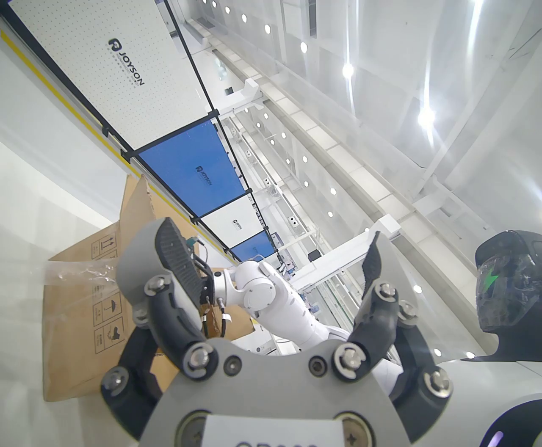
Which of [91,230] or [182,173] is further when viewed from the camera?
[182,173]

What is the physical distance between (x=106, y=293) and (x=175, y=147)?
2.634 m

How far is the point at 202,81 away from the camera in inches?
82.83

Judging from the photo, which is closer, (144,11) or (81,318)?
(81,318)

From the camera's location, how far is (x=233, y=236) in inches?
178.78

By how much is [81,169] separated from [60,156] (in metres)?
0.169

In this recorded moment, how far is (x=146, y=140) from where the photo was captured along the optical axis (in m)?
2.252

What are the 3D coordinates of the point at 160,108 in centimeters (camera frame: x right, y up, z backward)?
(-123.4, 122.5, -208.6)

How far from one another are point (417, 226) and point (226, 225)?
5.974 meters

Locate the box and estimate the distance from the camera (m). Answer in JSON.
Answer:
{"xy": [84, 297], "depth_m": 0.294}

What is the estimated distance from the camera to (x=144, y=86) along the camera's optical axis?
1.867 meters

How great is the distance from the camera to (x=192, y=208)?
11.115ft

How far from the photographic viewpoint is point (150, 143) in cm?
229.9

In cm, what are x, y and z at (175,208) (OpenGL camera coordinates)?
(-154.4, 23.4, -307.8)

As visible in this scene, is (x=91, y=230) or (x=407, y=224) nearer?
(x=91, y=230)

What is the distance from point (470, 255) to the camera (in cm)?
569.4

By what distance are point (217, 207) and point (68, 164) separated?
2.322 metres

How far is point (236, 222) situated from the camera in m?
4.219
